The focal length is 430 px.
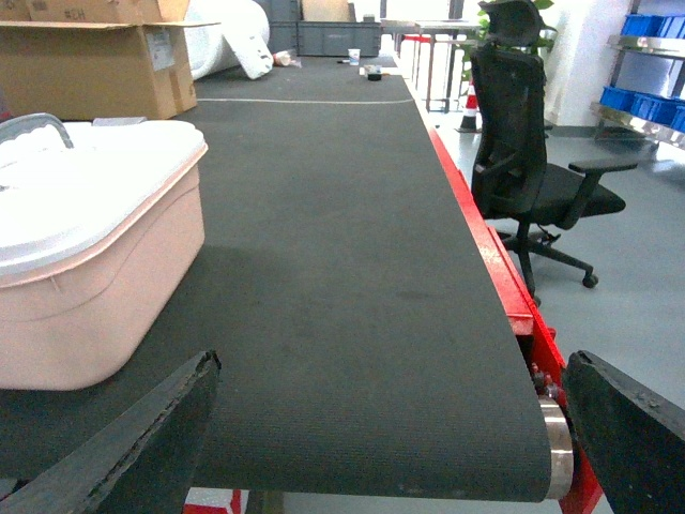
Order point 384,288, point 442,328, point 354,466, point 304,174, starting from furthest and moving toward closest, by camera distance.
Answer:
point 304,174, point 384,288, point 442,328, point 354,466

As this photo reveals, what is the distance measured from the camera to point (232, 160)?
935 mm

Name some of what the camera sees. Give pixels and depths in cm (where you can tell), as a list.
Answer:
- black office chair (523, 161): 160.4 cm
- white roll (230, 38): 180.9 cm
- smooth grey floor (630, 278)

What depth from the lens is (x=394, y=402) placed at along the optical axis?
0.370 metres

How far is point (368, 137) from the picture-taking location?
1089 mm

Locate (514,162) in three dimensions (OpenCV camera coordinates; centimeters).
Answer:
(62.6, -40.0, 163.1)

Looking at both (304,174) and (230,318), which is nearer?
(230,318)

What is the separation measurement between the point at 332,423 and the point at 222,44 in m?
1.892

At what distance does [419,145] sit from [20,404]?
0.906 meters

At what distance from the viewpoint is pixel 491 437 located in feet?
1.151

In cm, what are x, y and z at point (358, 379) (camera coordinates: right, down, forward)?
(0.7, 10.3, 38.8)

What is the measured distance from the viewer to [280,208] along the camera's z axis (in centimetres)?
71.5

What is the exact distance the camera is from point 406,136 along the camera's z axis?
1.090m

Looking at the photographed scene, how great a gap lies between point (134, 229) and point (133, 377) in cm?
13.5

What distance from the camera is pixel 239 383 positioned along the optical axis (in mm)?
383

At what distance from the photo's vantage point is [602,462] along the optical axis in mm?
88

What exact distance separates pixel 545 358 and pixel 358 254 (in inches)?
10.33

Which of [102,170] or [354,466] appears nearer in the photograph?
[354,466]
